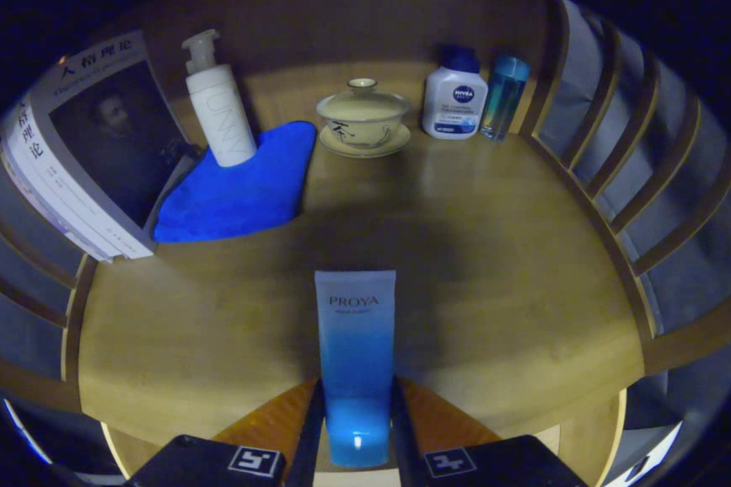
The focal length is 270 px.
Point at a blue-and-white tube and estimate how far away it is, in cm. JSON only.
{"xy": [355, 350], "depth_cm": 11.4}
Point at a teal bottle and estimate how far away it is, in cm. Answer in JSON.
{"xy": [504, 95], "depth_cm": 20.0}
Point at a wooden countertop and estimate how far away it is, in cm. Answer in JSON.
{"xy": [508, 287], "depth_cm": 16.6}
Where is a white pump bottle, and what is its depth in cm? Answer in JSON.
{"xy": [221, 107], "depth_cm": 16.7}
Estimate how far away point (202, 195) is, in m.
0.19
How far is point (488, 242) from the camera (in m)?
0.19
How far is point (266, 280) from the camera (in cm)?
17.4
